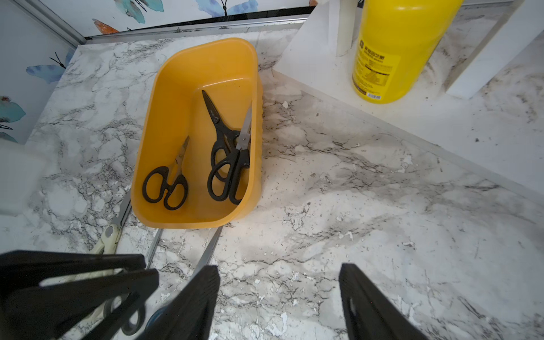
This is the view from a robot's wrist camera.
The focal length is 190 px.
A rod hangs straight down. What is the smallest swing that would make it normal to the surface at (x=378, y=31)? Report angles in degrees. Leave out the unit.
85
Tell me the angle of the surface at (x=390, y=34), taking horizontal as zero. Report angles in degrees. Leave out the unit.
81
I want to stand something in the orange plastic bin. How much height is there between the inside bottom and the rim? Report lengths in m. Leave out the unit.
0.063
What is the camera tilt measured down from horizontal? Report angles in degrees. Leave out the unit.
68
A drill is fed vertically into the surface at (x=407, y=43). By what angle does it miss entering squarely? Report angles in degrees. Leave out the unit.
83
